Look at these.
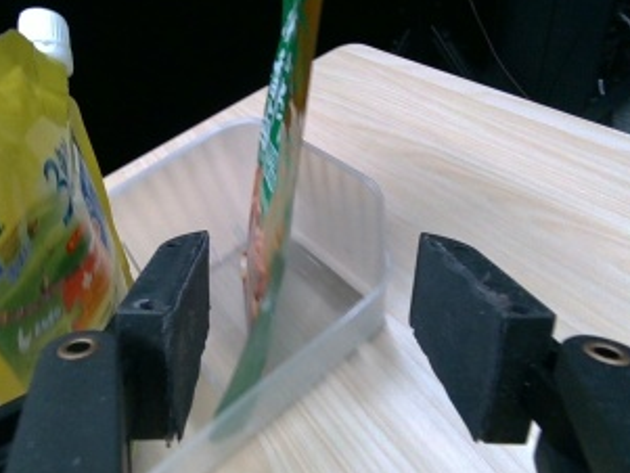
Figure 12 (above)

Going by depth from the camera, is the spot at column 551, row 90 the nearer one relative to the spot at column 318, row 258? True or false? False.
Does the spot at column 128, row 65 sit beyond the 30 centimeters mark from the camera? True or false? True.
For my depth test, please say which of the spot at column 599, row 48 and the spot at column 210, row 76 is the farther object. The spot at column 599, row 48.
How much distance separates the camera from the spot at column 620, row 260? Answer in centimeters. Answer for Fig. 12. 28.5 centimeters.
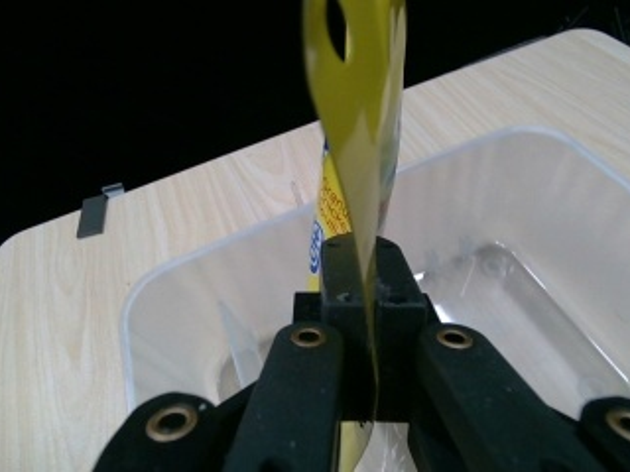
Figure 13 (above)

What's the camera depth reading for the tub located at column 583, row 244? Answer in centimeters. 23.0 centimeters.
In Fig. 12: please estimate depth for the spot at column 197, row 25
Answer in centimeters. 86.2 centimeters.
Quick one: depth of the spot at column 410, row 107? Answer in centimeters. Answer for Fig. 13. 39.5 centimeters.
